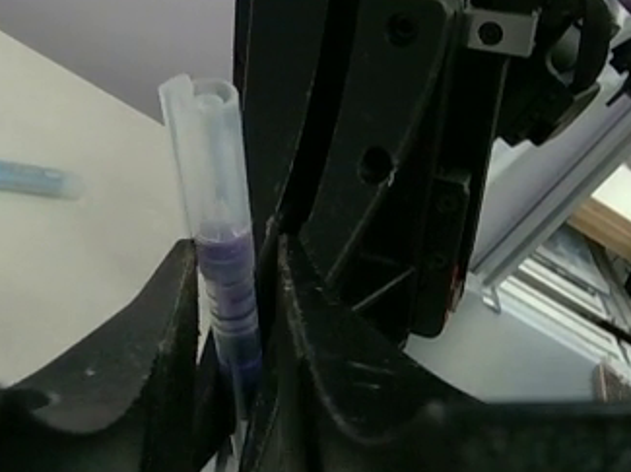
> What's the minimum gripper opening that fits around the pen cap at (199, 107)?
roughly 11 millimetres
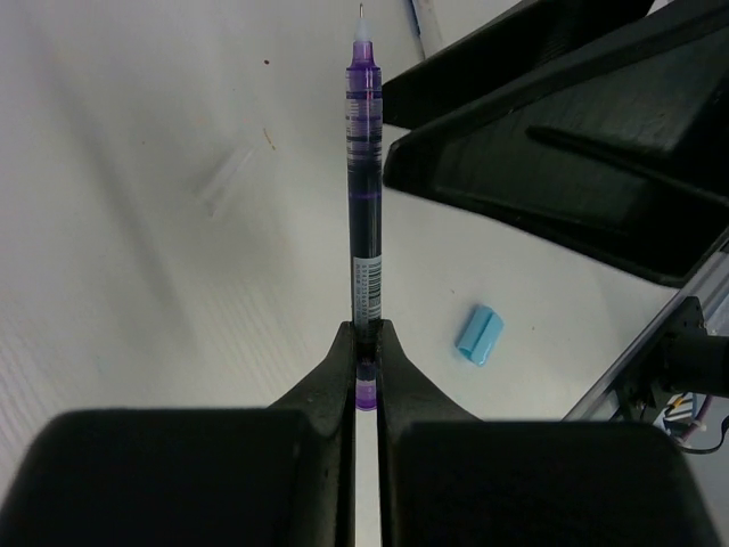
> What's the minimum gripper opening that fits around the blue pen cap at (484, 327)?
roughly 24 millimetres
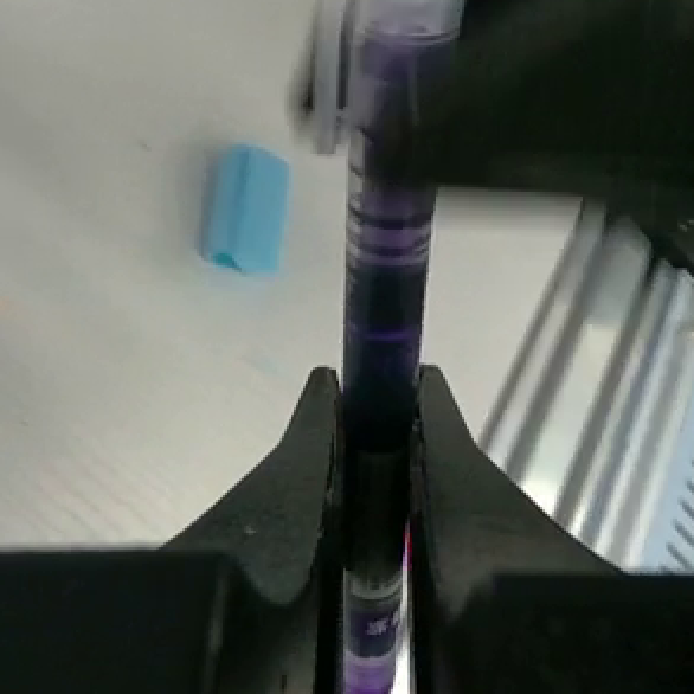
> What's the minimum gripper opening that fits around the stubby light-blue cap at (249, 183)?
roughly 25 millimetres
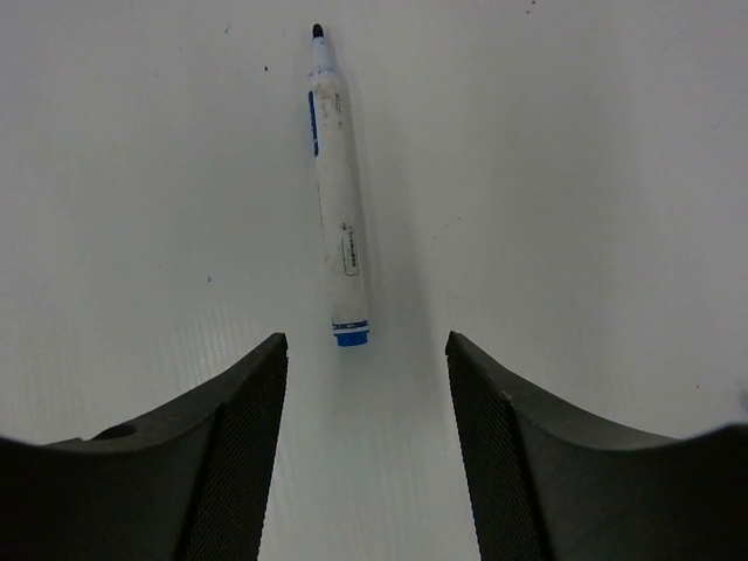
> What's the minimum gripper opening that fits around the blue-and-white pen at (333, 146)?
roughly 16 millimetres
